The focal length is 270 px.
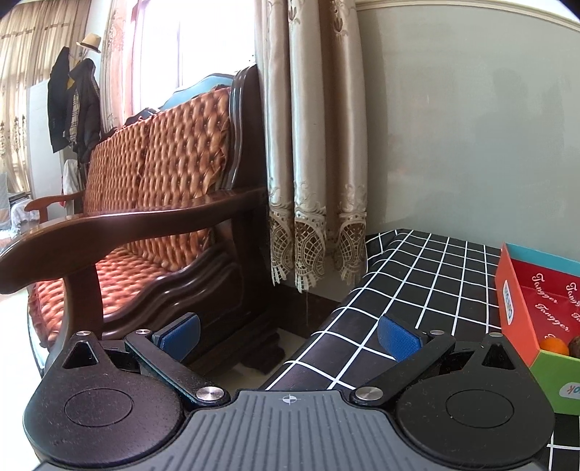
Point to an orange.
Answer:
[554,346]

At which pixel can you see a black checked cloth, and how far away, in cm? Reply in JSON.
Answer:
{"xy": [417, 275], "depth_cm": 34.0}

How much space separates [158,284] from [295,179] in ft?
1.17

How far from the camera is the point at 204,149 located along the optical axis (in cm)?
63.7

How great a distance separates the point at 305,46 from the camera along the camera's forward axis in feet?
1.34

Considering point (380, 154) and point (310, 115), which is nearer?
point (310, 115)

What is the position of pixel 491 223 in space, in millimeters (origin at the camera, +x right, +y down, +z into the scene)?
(423, -58, 450)

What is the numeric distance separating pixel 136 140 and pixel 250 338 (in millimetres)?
891

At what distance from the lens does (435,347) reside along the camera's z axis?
7.9 cm

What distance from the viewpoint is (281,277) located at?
1.943ft

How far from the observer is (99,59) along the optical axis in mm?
1231

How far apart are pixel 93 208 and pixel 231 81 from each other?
1271 millimetres

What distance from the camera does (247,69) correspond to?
549 mm

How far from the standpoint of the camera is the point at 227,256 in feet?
2.11

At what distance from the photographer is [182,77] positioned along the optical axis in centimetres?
100.5

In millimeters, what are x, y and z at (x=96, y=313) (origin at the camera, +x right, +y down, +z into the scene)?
(-323, 105, 361)

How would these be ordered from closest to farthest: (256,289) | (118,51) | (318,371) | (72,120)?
1. (318,371)
2. (256,289)
3. (118,51)
4. (72,120)

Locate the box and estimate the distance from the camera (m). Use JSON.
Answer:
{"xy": [515, 308], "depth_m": 0.179}

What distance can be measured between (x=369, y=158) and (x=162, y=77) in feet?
3.95

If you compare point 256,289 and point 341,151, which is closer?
point 341,151

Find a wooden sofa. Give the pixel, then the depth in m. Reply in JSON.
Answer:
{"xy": [145, 217], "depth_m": 0.386}
